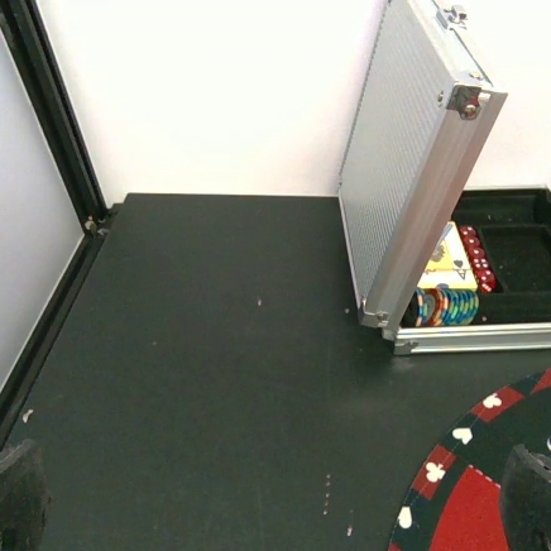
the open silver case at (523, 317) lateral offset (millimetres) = right by 222
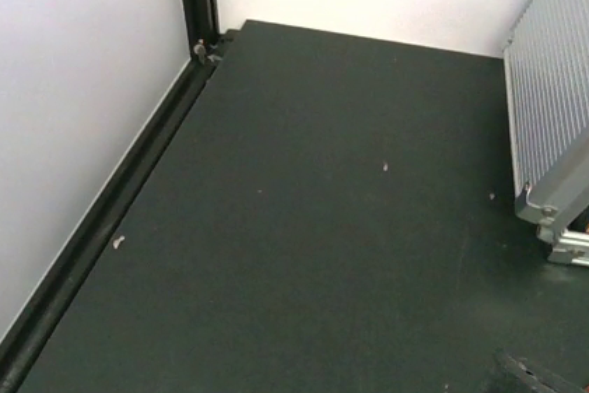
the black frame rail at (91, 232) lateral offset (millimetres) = left by 124
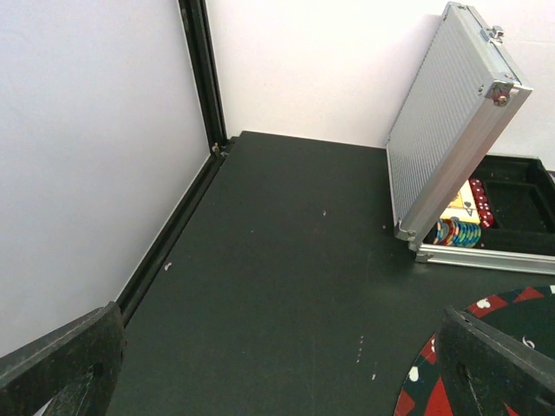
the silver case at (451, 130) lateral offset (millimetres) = right by 159
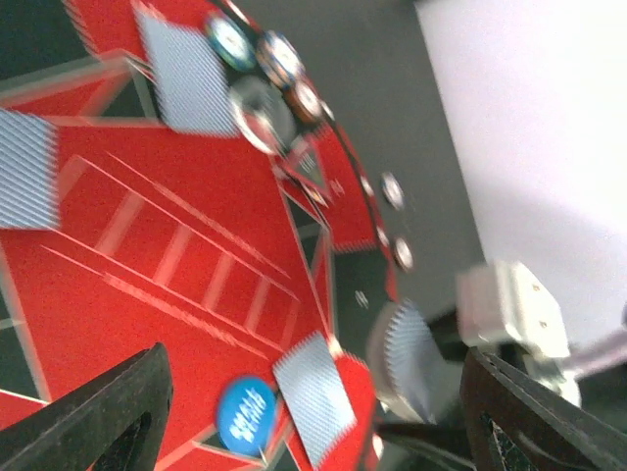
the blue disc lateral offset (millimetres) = left by 49
